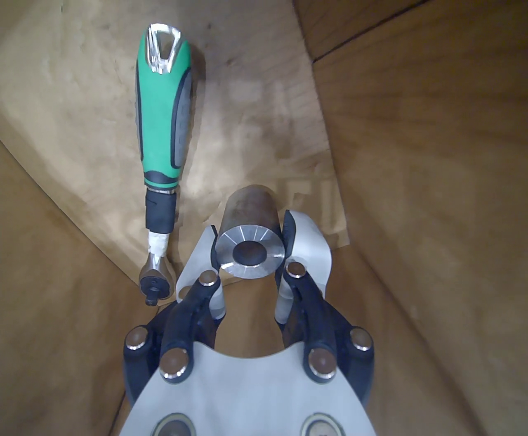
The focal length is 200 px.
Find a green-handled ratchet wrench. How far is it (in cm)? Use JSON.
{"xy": [163, 81], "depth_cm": 9.9}
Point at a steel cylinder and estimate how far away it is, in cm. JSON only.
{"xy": [250, 247], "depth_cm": 10.8}
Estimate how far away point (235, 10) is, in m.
0.10
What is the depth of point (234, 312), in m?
0.18
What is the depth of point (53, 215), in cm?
15.6
